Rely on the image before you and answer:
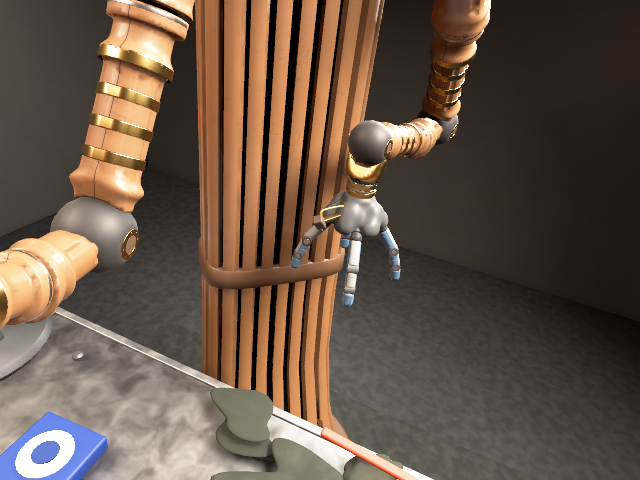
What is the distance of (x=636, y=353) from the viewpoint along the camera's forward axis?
259.6cm

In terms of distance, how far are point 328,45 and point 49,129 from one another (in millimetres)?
2801

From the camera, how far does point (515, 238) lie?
2.972m

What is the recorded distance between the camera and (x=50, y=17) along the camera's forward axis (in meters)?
2.688

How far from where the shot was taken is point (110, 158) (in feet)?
1.832

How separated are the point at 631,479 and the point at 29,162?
3734 millimetres

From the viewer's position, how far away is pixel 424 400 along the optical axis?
2093 mm

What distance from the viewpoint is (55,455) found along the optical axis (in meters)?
0.761

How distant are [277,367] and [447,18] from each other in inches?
37.20

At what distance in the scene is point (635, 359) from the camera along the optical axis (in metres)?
2.547

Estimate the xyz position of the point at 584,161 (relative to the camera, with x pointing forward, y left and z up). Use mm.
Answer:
(2610, -1596, 474)

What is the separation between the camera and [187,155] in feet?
12.433

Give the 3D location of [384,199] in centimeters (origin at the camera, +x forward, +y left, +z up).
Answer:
(323.2, -48.2, 30.3)

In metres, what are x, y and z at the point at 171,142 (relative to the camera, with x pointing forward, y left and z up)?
(3.798, 1.304, 0.856)

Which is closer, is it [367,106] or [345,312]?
[345,312]

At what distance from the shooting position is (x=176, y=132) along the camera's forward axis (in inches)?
146.80

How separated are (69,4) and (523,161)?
307.0 centimetres

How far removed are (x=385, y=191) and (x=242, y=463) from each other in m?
2.575

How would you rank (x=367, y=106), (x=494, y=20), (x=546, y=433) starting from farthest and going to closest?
(x=367, y=106), (x=494, y=20), (x=546, y=433)

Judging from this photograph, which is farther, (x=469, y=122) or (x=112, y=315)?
(x=469, y=122)

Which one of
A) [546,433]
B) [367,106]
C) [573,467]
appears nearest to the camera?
[573,467]

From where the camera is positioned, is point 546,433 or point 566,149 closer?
point 546,433

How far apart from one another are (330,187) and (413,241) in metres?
2.396
